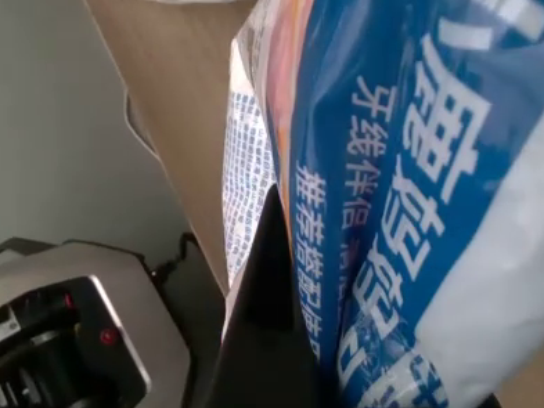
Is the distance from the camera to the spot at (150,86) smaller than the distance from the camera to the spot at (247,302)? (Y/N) N
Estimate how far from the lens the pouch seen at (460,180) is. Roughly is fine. About 47 mm from the camera.
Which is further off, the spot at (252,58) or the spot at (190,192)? The spot at (190,192) is deeper.
